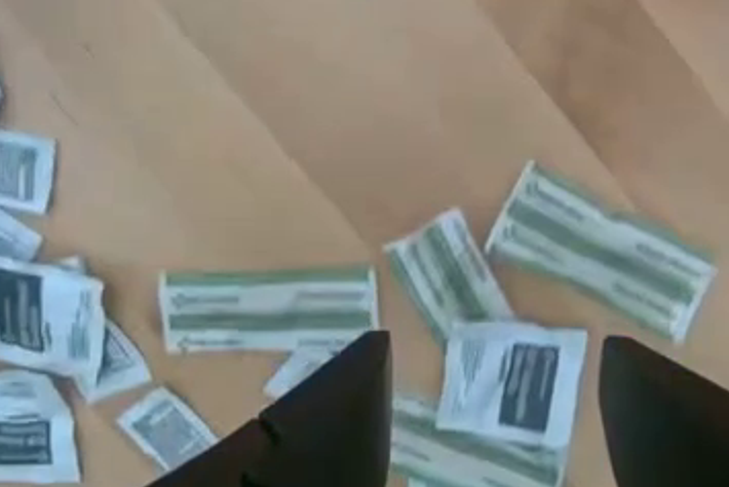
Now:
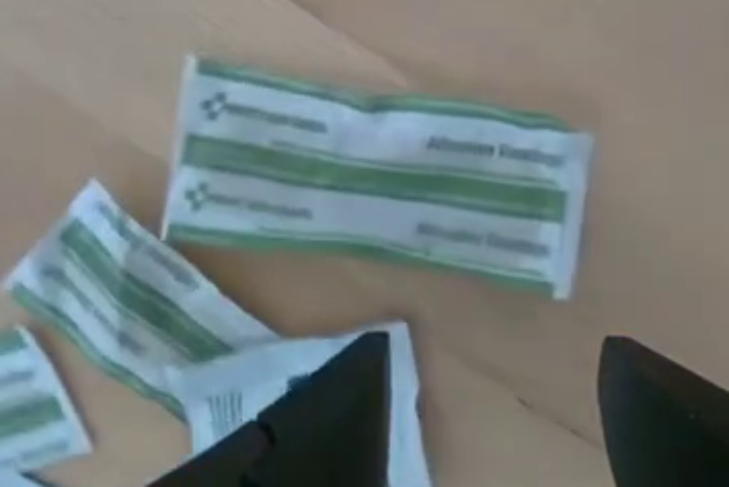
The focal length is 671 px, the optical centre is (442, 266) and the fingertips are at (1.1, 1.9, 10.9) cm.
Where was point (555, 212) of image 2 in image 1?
[686, 299]
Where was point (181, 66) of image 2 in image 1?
[524, 164]
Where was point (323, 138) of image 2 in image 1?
[582, 223]
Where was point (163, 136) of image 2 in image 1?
[501, 196]
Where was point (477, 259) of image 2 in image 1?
[638, 310]
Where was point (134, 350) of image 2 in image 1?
[439, 303]
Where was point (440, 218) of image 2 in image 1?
[626, 284]
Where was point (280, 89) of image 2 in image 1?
[570, 192]
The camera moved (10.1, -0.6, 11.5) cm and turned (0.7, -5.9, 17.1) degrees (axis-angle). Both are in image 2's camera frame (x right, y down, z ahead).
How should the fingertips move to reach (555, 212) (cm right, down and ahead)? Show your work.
Same point in image 1: (686, 299)
Lens distortion: small
Corrected for the turn = (686, 299) rotated by (-0.7, 5.9, -17.1) degrees = (767, 222)
Disparity in x = 767 - 555 = 212 px
Pixels from centre = 767 - 442 = 325 px
Depth = (focal length × move right - pixels from centre × move ahead) / disparity = (671 × 10.1 - 325 × 11.5) / 212 = (6777.1 - 3737.5) / 212 = 3039.6 / 212 = 14.3 cm
Right of the camera = (x - centre x) × depth / focal length = (555 - 442) × 14.3 / 671 = 2.4 cm
Down from the camera = (y - centre y) × depth / focal length = (212 - 266) × 14.3 / 671 = -1.2 cm
Offset = (right, down, depth) - fingertips = (2.4, -1.2, 14.3) - (1.1, 1.9, 10.9) = (1.3, -3.1, 3.4) cm
Is that point where the fingertips would close? no
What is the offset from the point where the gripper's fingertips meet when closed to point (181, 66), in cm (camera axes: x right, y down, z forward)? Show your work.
Same point in image 1: (524, 164)
Lens distortion: small
Corrected for the turn = (524, 164) rotated by (-0.7, 5.9, -17.1) degrees = (561, 141)
Disparity in x = 561 - 181 = 380 px
Pixels from centre = 561 - 442 = 119 px
Depth = (focal length × move right - pixels from centre × move ahead) / disparity = (671 × 10.1 - 119 × 11.5) / 380 = (6777.1 - 1368.5) / 380 = 5408.6 / 380 = 14.2 cm
Right of the camera = (x - centre x) × depth / focal length = (181 - 442) × 14.2 / 671 = -5.5 cm
Down from the camera = (y - centre y) × depth / focal length = (66 - 266) × 14.2 / 671 = -4.2 cm
Offset = (right, down, depth) - fingertips = (-5.5, -4.2, 14.2) - (1.1, 1.9, 10.9) = (-6.6, -6.1, 3.3) cm
Is that point where the fingertips would close? no
